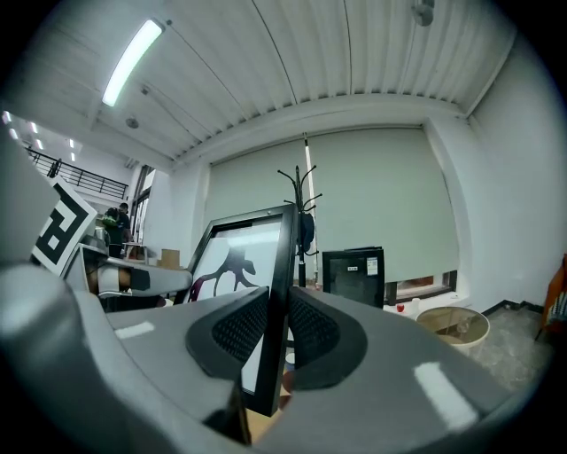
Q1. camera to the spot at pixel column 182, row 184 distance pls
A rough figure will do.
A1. 202 centimetres

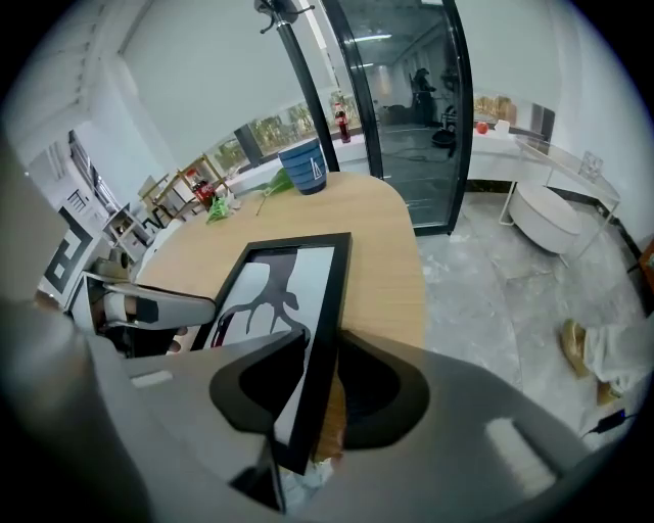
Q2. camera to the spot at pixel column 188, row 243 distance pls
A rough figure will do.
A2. 35 centimetres

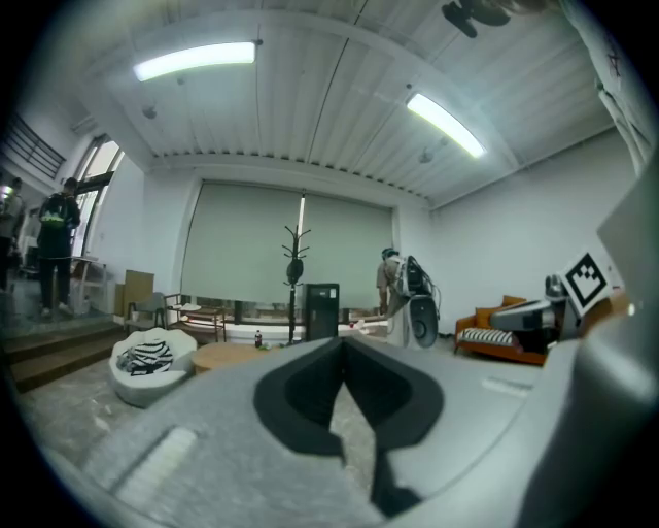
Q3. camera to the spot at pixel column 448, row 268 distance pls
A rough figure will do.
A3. 262 centimetres

